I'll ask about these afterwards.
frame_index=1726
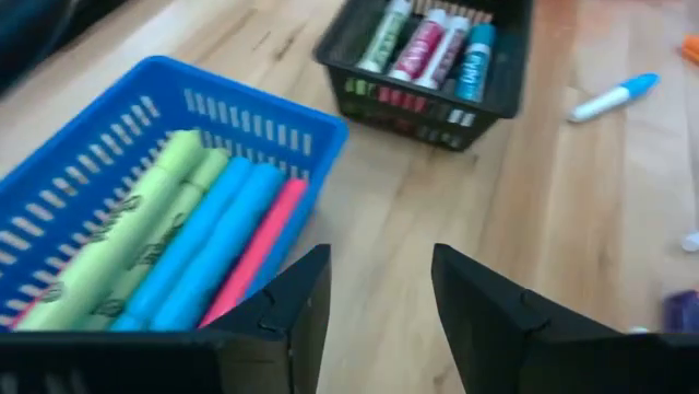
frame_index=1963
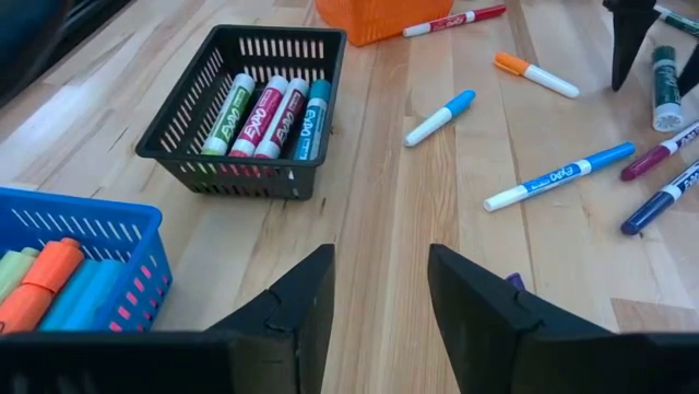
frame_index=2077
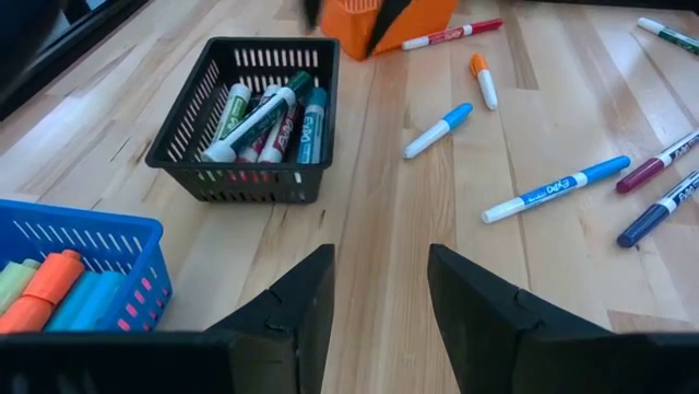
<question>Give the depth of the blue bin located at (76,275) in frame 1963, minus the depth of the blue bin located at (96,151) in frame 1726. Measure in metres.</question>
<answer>0.029 metres</answer>
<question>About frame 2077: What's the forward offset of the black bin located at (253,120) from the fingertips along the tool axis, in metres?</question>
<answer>approx. 0.166 metres</answer>
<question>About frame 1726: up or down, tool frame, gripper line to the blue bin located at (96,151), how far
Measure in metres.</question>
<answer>0.021 metres up</answer>
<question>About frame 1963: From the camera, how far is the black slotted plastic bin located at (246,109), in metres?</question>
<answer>approx. 0.302 metres</answer>
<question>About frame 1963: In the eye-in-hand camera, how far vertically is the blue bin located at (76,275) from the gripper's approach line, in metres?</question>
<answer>0.049 metres down</answer>
